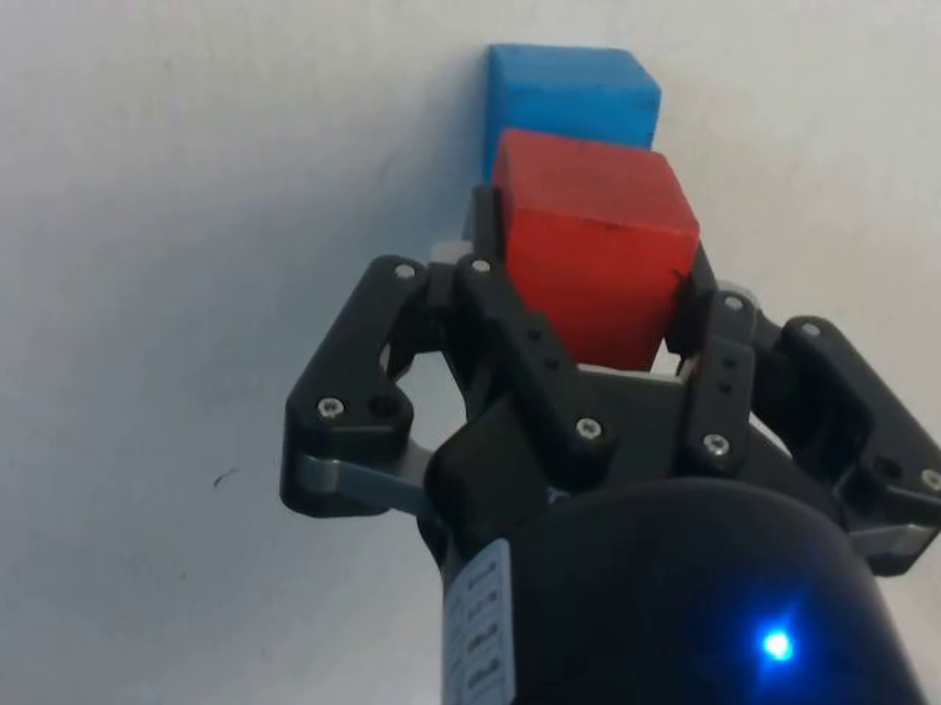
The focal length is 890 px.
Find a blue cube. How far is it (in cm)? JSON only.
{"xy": [571, 99], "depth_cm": 28.2}
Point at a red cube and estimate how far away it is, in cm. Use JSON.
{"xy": [594, 263], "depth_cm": 21.1}
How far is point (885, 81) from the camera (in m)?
0.341
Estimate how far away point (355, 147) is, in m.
0.337
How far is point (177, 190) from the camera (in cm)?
34.0
